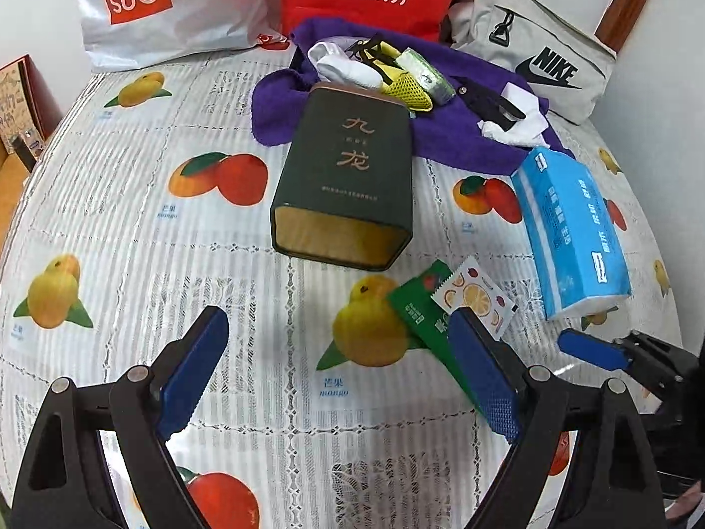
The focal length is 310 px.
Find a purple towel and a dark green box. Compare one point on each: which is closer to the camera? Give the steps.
Purple towel: pixel (447, 135), depth ≈ 25.6 cm
Dark green box: pixel (342, 205), depth ≈ 16.3 cm
Compare the depths: 16.3 < 25.6
Closer: dark green box
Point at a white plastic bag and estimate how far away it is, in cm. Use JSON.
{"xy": [192, 5], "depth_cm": 23.6}
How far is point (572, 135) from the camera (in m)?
0.392
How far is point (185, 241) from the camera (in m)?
0.202
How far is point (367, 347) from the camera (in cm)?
18.6
